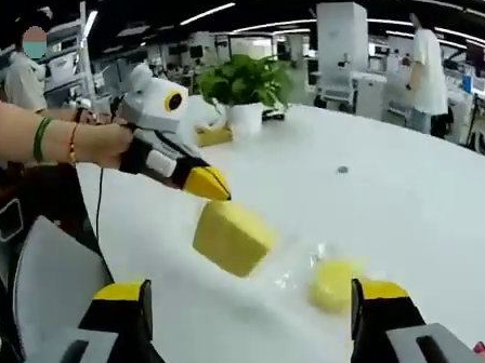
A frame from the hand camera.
* **less depth (the potted plant vs the yellow silicone block at pixel (x=233, y=237)):** The yellow silicone block
